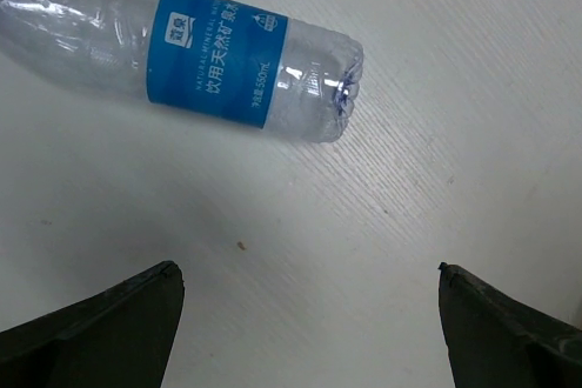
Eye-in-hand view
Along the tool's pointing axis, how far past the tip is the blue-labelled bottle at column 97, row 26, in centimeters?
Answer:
13.8 centimeters
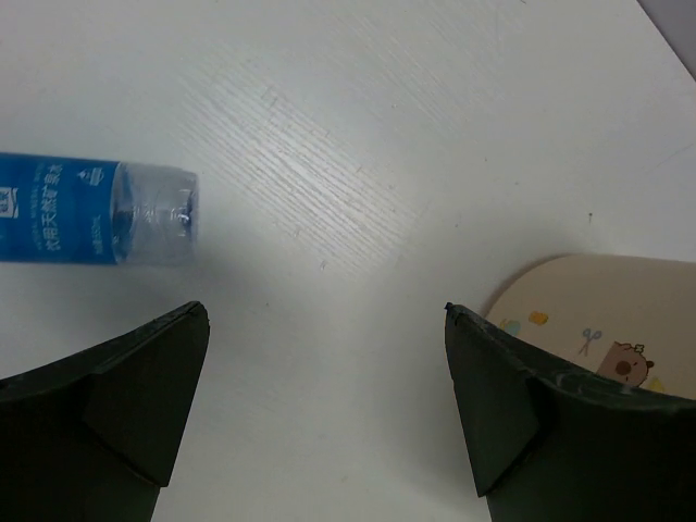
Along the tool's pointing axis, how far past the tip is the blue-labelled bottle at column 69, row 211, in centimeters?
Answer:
8.4 centimeters
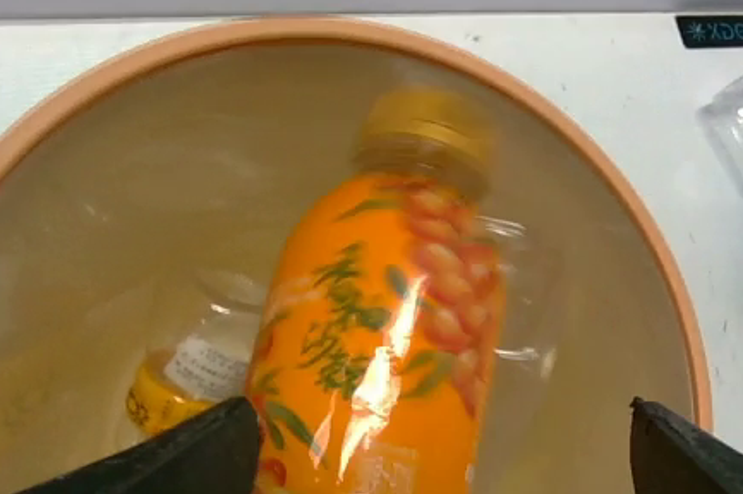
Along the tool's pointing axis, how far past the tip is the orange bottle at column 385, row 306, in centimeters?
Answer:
7.0 centimeters
